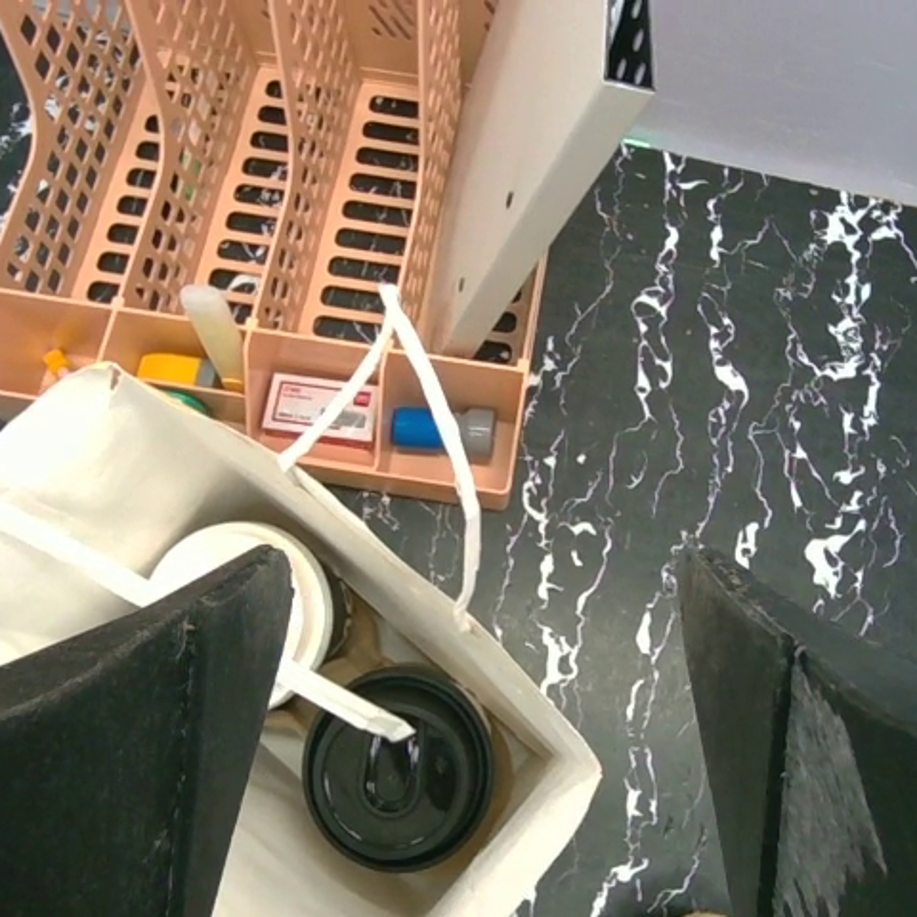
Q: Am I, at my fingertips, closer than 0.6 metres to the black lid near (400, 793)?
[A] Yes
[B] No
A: [A] Yes
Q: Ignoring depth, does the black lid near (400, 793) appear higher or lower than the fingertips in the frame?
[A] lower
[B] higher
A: [A] lower
